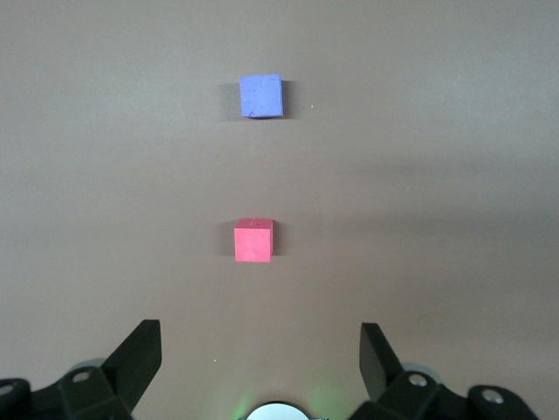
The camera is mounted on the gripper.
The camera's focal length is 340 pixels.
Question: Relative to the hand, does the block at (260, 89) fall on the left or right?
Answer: Left

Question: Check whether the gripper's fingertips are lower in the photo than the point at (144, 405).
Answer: No

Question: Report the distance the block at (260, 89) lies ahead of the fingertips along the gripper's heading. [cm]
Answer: About 36.4 centimetres

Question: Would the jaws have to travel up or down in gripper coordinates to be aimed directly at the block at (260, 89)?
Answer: Up

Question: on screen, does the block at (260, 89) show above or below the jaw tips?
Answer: Above

